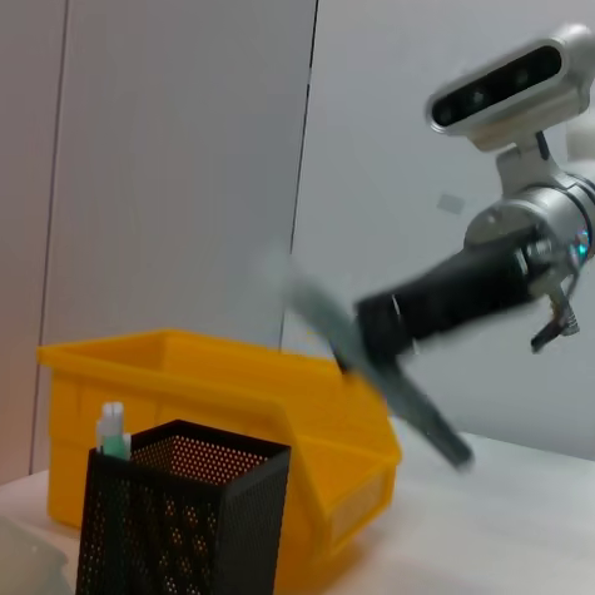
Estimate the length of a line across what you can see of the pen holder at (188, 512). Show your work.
Actual span: about 9.6 cm
Edges: (84, 504), (282, 520)
Apparent span = sqrt((282 - 84)^2 + (520 - 504)^2) = 199 px
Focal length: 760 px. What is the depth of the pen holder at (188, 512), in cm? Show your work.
Distance = focal length * actual span / apparent span = 760 * 9.6 / 199 = 36.7 cm
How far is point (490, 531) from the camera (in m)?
0.60
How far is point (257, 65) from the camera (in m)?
0.83
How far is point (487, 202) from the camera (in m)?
0.89
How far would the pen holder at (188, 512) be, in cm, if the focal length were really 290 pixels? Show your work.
Distance = focal length * actual span / apparent span = 290 * 9.6 / 199 = 14.0 cm
